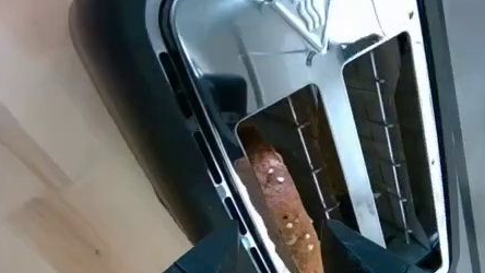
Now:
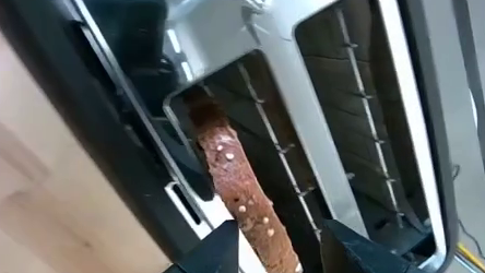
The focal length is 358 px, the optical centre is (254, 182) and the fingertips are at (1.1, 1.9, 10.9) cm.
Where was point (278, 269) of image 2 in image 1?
out of view
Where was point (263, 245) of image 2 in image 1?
[302, 258]
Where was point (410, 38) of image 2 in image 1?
[431, 77]
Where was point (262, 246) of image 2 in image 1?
[302, 258]
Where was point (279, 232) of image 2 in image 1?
[315, 246]
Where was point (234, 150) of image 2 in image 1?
[283, 173]
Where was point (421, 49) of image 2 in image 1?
[440, 88]
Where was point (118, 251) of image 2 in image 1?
[127, 259]
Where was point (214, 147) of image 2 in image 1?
[265, 170]
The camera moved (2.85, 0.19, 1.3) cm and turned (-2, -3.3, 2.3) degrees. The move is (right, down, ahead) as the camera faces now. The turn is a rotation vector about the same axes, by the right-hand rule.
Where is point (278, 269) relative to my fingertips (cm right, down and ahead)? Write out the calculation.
In image 1: out of view, so can't triangulate
Estimated depth ≈ 14.5 cm
Right of the camera = (x − centre x) × depth ÷ focal length = (278 − 254) × 14.5 ÷ 358 = 1.0 cm
Down from the camera = (y − centre y) × depth ÷ focal length = (269 − 182) × 14.5 ÷ 358 = 3.5 cm
From the fingertips = (right, down, depth) − fingertips = (1.0, 3.5, 14.5) − (1.1, 1.9, 10.9) = (-0.1, 1.6, 3.6) cm
Between the fingers? no
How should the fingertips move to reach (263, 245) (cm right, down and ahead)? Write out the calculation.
In image 1: (302, 258)
Lens distortion: small
Corrected for the turn = (302, 258) rotated by (2, 3.3, -2.3) degrees = (326, 243)
Shift in x = 326 − 263 = 63 px
Pixels from centre = 326 − 254 = 72 px
Depth = (focal length × move right − pixels from centre × move ahead) ÷ shift = (358 × 2.85 − 72 × 1.3) ÷ 63 = (1020.3 − 93.6) ÷ 63 = 926.7 ÷ 63 = 14.7 cm
Right of the camera = (x − centre x) × depth ÷ focal length = (263 − 254) × 14.7 ÷ 358 = 0.4 cm
Down from the camera = (y − centre y) × depth ÷ focal length = (245 − 182) × 14.7 ÷ 358 = 2.6 cm
From the fingertips = (right, down, depth) − fingertips = (0.4, 2.6, 14.7) − (1.1, 1.9, 10.9) = (-0.7, 0.7, 3.8) cm
Between the fingers? no
